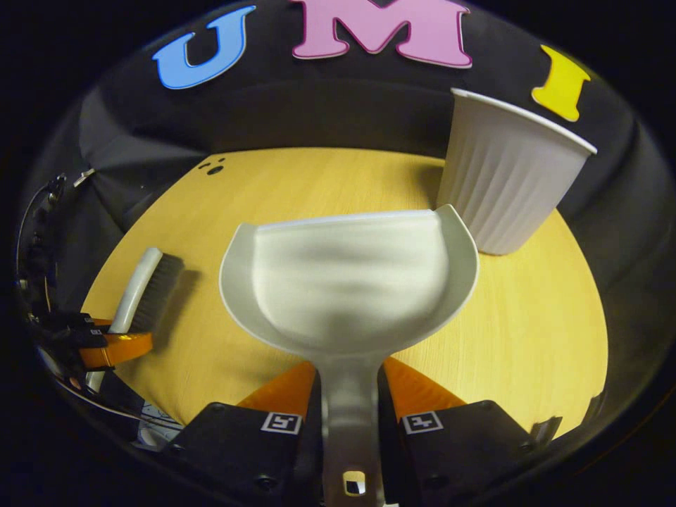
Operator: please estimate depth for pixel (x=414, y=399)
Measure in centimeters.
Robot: about 7.5 centimeters
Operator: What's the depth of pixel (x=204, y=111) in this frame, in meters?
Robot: about 0.441 meters
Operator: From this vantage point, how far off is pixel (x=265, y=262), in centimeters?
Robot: about 18.4 centimeters
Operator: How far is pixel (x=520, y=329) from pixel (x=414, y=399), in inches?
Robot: about 9.5 inches
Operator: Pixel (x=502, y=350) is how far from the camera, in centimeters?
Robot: about 19.1 centimeters
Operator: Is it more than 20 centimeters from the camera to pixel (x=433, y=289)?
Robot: no
